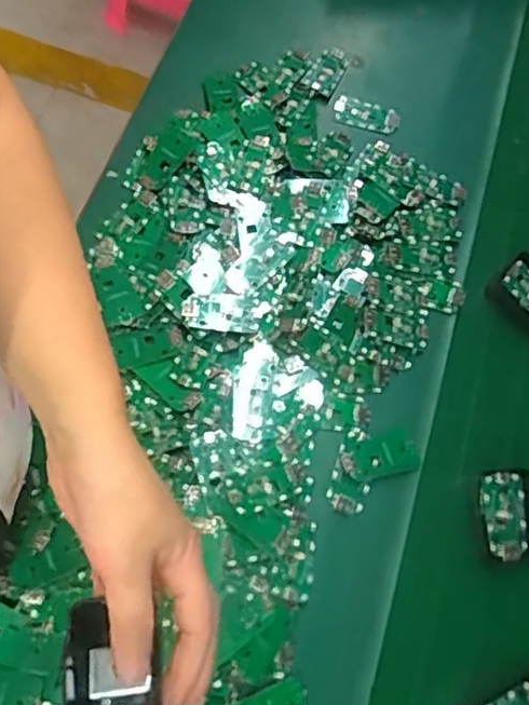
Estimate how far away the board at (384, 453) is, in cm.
53.1
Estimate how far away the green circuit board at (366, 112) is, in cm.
67.4
